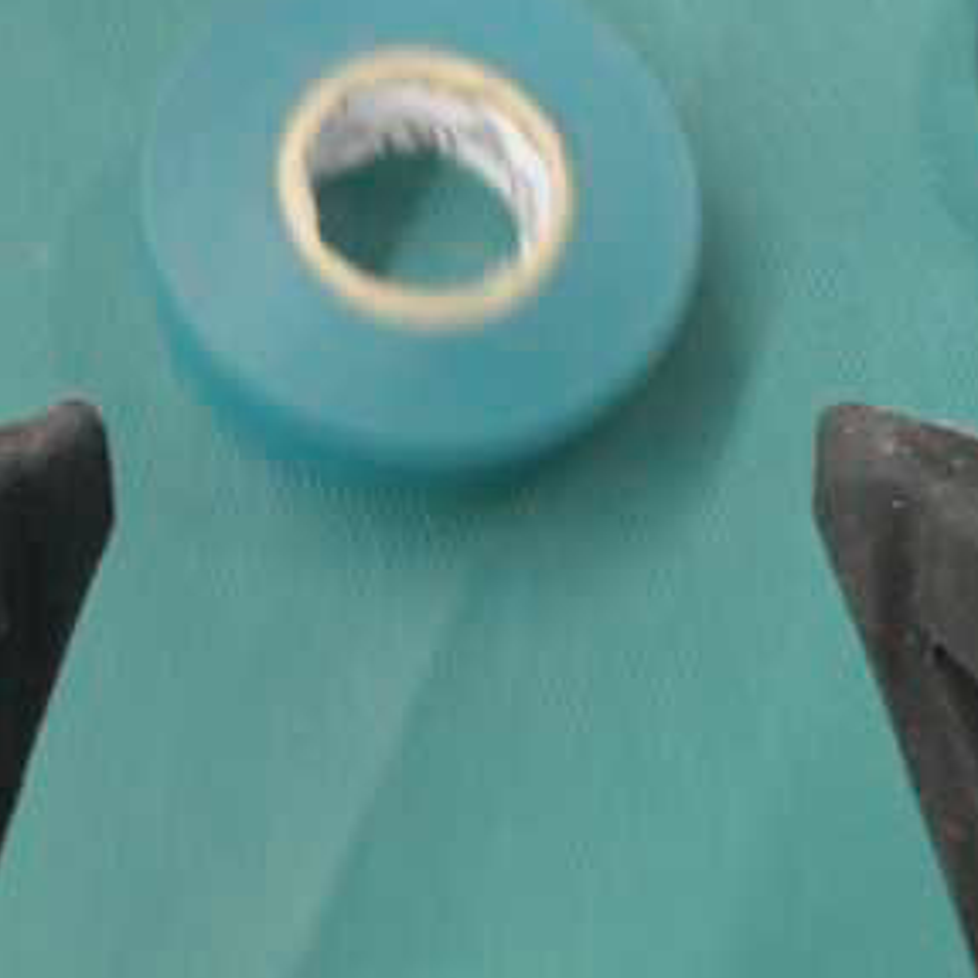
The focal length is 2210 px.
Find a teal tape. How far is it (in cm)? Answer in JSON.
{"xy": [342, 383], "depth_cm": 27.0}
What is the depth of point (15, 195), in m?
0.29
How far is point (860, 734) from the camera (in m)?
0.28
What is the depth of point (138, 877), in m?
0.26
